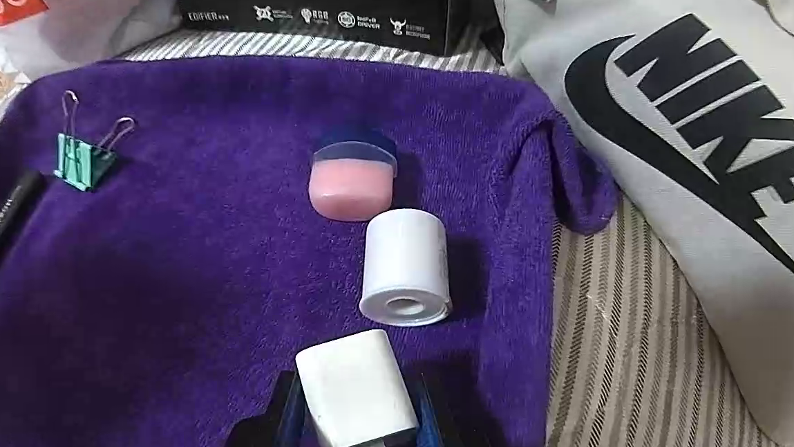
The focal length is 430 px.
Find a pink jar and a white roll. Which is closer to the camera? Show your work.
Pink jar: at (354, 180), depth: about 16.2 cm
White roll: at (405, 266), depth: about 13.0 cm
Comparison: 13.0 < 16.2
Closer: white roll
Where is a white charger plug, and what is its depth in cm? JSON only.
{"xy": [354, 398], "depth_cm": 10.3}
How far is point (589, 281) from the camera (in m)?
0.159
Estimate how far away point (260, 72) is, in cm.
18.7
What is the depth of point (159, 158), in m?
0.201
